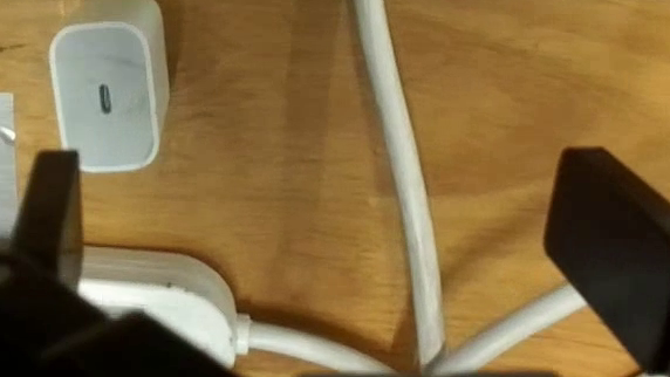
Query: What depth would a depth sensor at the camera report for the surface at 627,123? Reply in plain English.
Result: Somewhere near 29.2 centimeters.
Query: The surface at 117,230 from the surface at 514,4, distance? Reply in plain English.
Result: It comes to 15.0 centimeters.
Query: If I drew a straight line from the surface at 534,169 to the surface at 305,22, how long would it be? Reply in plain English.
Result: 8.9 centimeters or so.
Query: camera to the surface at 534,169 distance pls
Reply in plain English.
Result: It's 29.6 centimeters away.
Query: how far away is the surface at 305,22 from the camera in this shot
Reply in plain English.
Result: Looks like 27.2 centimeters.
Query: please estimate depth for the surface at 373,164
Reply in plain English.
Result: 29.2 centimeters from the camera.
Query: How far back from the lens is the surface at 514,4? Reply in plain English.
Result: 27.5 centimeters or so.
